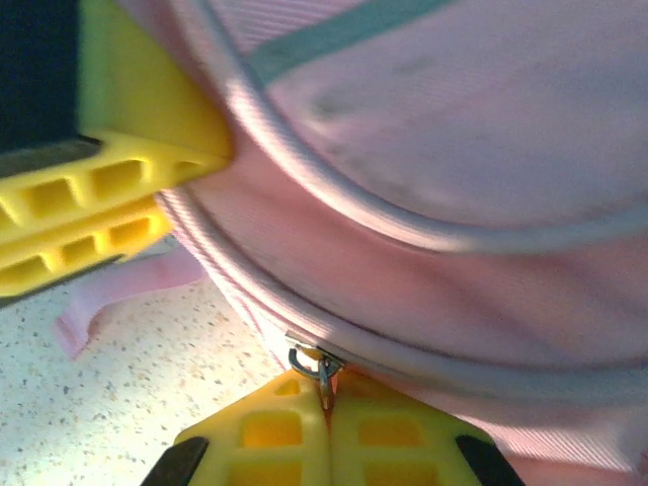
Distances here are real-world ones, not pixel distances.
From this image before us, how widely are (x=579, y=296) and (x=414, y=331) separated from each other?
0.033m

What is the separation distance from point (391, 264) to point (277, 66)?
0.046m

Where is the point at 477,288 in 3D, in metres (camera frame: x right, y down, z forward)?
(0.031, 0.008, 0.080)

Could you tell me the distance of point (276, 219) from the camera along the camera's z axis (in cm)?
8.4

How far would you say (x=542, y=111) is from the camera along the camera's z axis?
79 millimetres

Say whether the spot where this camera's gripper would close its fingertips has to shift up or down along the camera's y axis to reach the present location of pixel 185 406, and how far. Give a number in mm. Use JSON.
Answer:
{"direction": "down", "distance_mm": 48}

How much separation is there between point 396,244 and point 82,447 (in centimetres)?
22.2

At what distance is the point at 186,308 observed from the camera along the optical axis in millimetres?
214

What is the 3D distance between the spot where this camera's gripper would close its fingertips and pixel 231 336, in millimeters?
124

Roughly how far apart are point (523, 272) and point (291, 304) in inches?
1.85

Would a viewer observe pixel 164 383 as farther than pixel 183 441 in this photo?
Yes

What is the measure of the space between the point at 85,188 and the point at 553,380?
0.309 feet

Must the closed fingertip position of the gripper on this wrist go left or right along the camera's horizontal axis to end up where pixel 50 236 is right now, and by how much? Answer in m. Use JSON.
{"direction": "left", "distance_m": 0.054}

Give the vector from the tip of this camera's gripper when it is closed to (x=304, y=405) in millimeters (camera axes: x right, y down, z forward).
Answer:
(-5, -5, -20)

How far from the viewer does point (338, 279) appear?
0.083 metres

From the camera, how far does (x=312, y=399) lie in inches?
2.96

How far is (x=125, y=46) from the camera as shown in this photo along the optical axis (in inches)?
2.76

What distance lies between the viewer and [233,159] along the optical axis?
87 mm

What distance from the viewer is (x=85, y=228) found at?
79 mm

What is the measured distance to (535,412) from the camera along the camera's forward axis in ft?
0.263

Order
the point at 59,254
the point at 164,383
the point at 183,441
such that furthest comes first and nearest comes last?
the point at 164,383 > the point at 59,254 > the point at 183,441

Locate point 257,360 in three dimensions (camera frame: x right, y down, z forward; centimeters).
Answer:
(-3.4, 5.8, 20.1)

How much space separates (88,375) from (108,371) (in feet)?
0.041

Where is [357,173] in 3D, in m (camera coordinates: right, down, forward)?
(0.006, -0.014, 0.077)

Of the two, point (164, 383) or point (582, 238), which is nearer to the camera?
point (582, 238)

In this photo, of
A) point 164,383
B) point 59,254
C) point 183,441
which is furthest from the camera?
point 164,383
